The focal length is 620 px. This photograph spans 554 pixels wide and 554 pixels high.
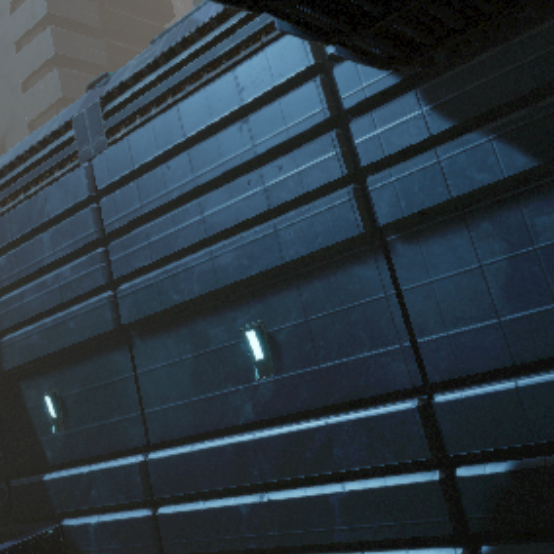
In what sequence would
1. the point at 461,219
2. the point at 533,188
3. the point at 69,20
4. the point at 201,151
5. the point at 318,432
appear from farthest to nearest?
the point at 69,20 → the point at 201,151 → the point at 318,432 → the point at 461,219 → the point at 533,188

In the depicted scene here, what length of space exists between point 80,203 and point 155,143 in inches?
102

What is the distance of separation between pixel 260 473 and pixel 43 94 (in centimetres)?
3496

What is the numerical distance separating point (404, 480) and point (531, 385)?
2.32 metres

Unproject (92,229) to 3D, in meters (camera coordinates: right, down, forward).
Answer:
(-3.81, -1.07, 13.07)

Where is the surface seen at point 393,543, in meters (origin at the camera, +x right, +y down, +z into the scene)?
(1.63, 3.62, 9.29)

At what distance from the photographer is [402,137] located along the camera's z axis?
28.4 ft

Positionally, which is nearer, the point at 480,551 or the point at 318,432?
the point at 480,551

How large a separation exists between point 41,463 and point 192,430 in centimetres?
487

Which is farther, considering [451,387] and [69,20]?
[69,20]

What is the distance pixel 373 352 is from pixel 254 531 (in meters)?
3.66

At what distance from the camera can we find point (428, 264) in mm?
8787

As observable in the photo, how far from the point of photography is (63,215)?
13794 millimetres

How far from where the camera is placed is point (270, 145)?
33.2ft

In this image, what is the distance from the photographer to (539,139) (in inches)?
296

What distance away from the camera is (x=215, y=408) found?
450 inches

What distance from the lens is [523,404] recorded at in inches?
312

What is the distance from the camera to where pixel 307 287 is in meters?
10.1

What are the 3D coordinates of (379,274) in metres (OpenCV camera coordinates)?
(1.52, -0.09, 9.27)

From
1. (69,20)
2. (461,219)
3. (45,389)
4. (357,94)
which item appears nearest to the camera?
(461,219)

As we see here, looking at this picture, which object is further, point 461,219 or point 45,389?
point 45,389

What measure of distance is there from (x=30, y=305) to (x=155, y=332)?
3930mm

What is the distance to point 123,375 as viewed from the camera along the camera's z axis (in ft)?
42.4
